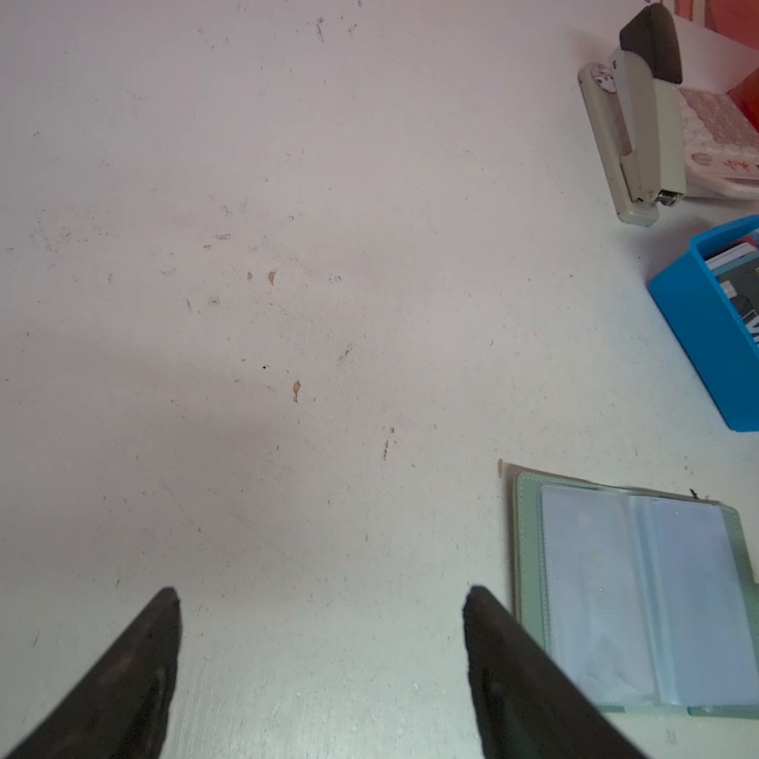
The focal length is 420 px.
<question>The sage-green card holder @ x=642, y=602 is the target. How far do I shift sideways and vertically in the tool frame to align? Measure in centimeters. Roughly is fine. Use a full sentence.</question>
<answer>Aligning the claw with the sage-green card holder @ x=642, y=602 in the gripper frame takes 17 cm to the right and 12 cm down.</answer>
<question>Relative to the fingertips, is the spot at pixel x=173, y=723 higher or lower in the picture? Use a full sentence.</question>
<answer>The spot at pixel x=173, y=723 is lower in the picture.</answer>
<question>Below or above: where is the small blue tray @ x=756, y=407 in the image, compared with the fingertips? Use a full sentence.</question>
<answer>In the image, the small blue tray @ x=756, y=407 is above the fingertips.</answer>
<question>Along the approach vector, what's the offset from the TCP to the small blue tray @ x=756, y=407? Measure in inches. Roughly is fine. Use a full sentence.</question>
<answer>The forward distance from the fingertips along the gripper's pointing direction to the small blue tray @ x=756, y=407 is 7 in.</answer>
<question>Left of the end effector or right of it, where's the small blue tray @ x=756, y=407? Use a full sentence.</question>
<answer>With the gripper as reference, the small blue tray @ x=756, y=407 sits to the right.</answer>
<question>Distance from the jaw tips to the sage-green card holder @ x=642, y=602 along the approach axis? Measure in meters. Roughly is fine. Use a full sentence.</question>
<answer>The remaining forward travel before the fingers are even with the sage-green card holder @ x=642, y=602 is 0.09 m.</answer>
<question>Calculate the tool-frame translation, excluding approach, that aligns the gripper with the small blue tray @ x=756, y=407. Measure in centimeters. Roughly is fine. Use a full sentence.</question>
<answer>In the gripper frame, pointing the fingers straight at the small blue tray @ x=756, y=407 calls for a shift of 28 cm to the right and 5 cm down.</answer>
